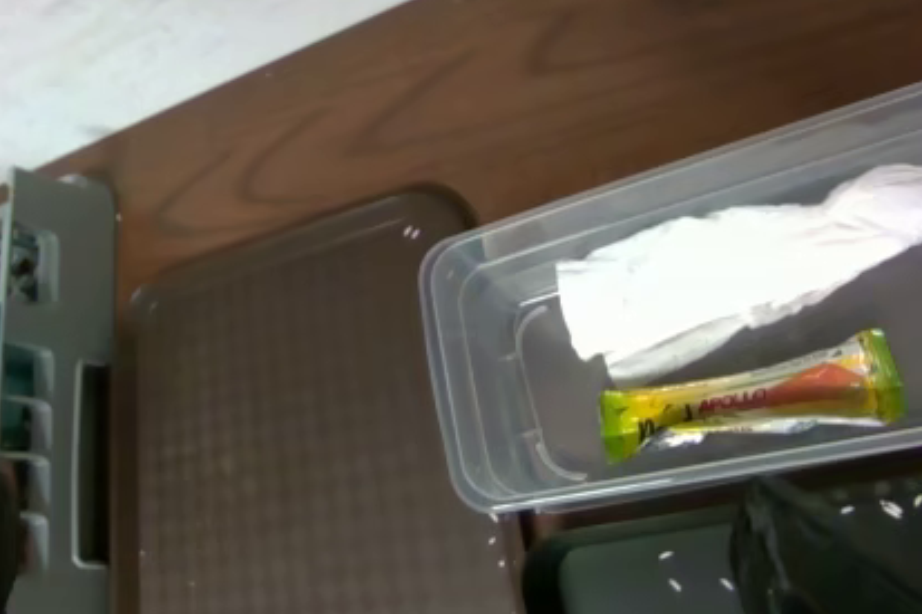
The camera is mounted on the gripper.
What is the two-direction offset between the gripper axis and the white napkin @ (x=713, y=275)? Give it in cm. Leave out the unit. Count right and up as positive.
+17.3, -8.2
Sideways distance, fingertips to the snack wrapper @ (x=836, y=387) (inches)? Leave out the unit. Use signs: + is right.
+8.5
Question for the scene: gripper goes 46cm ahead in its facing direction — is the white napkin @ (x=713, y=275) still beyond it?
no
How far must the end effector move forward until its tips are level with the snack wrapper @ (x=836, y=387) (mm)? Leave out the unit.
212
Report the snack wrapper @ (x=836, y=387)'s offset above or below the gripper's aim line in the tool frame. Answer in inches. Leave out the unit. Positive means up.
-4.6
